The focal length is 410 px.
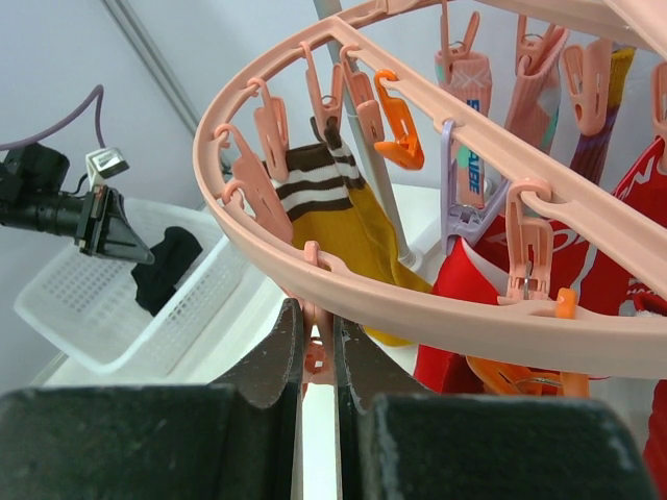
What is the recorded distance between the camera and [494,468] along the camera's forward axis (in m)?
0.032

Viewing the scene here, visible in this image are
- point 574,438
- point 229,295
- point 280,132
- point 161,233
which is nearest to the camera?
point 574,438

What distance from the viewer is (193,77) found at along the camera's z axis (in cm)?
78.0

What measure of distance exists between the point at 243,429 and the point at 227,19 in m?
0.720

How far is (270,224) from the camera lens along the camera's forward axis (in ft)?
0.667

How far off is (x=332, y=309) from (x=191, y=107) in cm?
85.6

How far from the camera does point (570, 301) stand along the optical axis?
0.365 ft

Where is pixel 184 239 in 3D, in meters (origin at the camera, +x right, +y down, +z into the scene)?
(-0.249, -0.024, 0.684)

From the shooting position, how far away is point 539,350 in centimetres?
10.9

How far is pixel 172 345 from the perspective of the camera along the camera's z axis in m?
0.545

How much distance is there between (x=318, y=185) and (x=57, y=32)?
690 mm

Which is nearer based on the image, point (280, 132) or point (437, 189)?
point (280, 132)

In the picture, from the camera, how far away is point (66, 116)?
70.2cm

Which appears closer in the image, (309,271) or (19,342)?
(309,271)

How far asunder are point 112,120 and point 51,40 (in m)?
0.148

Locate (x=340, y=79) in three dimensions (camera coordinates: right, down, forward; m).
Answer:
(0.004, -0.107, 0.249)

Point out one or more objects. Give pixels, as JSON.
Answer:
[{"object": "pink clip", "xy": [320, 349]}]

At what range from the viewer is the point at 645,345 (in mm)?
101
